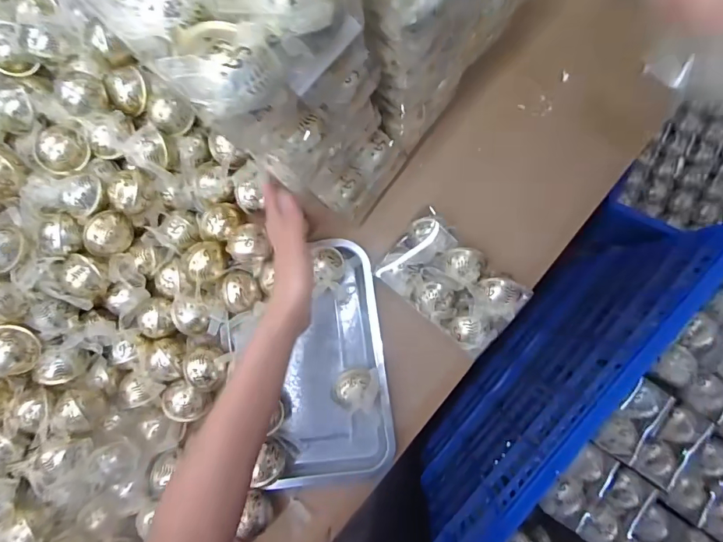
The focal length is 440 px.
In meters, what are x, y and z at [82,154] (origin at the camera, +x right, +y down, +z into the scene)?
(-0.357, -0.149, 0.569)

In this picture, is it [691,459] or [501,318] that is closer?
[501,318]

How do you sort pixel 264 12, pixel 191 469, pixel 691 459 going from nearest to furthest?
pixel 264 12 < pixel 191 469 < pixel 691 459

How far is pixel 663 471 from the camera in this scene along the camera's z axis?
23.37 inches

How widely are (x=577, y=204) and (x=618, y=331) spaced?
235mm

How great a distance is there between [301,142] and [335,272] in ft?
0.806

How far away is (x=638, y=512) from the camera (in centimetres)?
58.9

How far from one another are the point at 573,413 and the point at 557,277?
53.7cm

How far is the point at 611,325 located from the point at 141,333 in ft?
2.319

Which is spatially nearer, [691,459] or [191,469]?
[191,469]

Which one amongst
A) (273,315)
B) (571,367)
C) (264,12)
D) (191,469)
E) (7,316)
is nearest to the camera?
(264,12)

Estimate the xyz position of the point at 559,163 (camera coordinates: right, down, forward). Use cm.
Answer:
(25.9, -14.2, 58.2)

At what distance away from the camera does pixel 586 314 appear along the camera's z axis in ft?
2.716

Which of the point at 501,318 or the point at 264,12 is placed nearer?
the point at 264,12

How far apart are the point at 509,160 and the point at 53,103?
0.593 meters

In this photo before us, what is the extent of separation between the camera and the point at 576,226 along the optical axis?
1.896 ft

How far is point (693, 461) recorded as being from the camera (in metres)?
0.589

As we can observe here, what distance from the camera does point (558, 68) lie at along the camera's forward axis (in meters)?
0.561

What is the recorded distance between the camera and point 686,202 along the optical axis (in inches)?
39.24

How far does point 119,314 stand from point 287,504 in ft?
1.103

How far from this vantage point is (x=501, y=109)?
0.603 meters

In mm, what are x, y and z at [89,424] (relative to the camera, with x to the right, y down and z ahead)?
(-334, 189, 544)

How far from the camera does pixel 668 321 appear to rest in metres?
0.567
